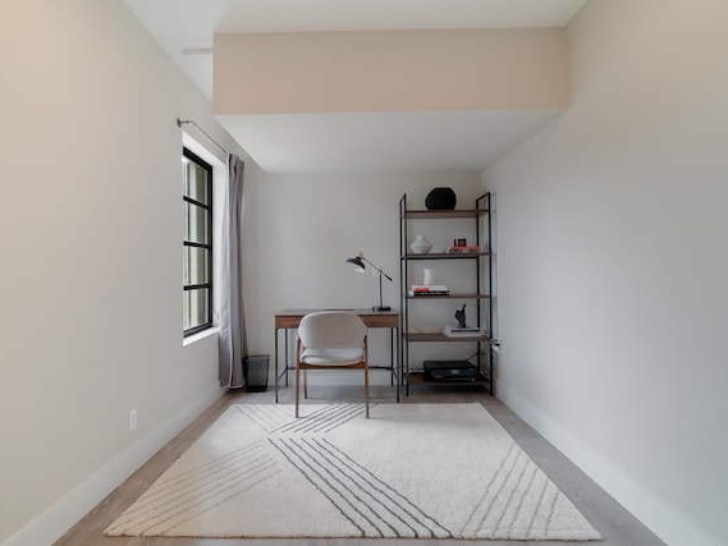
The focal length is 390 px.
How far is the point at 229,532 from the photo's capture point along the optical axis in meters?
1.56

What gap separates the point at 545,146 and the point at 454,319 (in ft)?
5.96

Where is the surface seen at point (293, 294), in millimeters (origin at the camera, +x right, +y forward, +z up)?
(-697, 3774, -215)

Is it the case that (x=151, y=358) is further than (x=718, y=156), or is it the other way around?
(x=151, y=358)

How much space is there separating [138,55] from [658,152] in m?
2.59

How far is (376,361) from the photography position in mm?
3786

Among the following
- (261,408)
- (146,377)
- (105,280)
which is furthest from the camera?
(261,408)

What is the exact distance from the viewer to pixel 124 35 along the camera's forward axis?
6.47 feet

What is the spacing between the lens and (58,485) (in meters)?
1.52

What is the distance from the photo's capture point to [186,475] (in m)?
1.99

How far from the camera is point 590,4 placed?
200 cm

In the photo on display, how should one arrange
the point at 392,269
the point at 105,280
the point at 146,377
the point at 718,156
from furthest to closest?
the point at 392,269 > the point at 146,377 > the point at 105,280 > the point at 718,156

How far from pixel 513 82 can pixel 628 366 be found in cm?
162

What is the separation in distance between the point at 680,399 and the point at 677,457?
222 mm

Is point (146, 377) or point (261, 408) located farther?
point (261, 408)

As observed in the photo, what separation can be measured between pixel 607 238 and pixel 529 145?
110cm

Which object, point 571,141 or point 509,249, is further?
point 509,249

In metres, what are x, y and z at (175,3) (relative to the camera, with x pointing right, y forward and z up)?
(-0.97, 1.95, 1.38)

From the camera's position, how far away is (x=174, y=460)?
215 centimetres

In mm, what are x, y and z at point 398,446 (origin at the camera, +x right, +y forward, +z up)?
(207, 2355, -1060)

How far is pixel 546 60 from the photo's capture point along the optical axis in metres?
2.24

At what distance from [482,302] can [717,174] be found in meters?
2.45

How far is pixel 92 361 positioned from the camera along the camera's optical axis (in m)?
1.73
